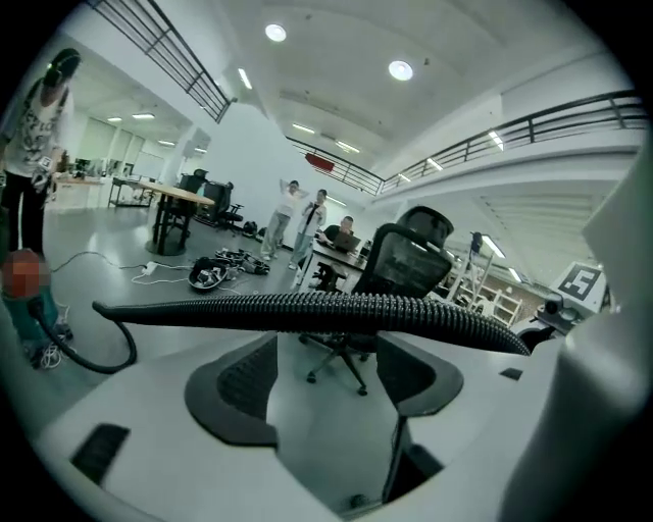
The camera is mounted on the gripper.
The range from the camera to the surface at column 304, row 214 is 3.05 meters.
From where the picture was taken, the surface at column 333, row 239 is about 2.47 meters away.
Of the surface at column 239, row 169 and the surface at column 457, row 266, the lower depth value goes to the surface at column 457, row 266.
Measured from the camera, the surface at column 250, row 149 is 3.62 meters away.
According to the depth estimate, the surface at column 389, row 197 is 4.50 meters from the camera.
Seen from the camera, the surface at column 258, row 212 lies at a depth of 4.03 meters.
